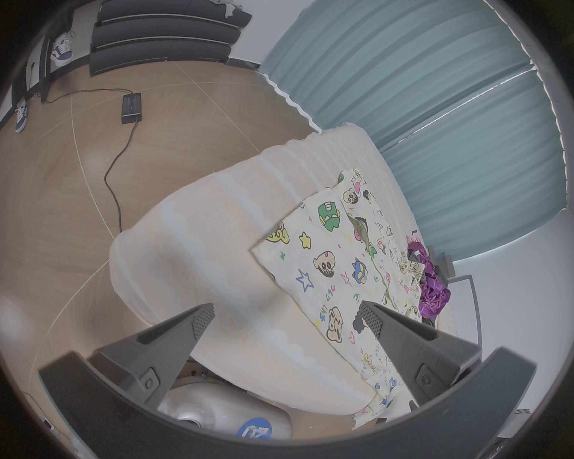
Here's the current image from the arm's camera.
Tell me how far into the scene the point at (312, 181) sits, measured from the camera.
27.0 cm
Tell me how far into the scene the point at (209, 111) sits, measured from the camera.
70.2 cm
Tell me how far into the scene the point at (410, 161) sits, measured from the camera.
117.1 cm
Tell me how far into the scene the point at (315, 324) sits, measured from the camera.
16.1 cm
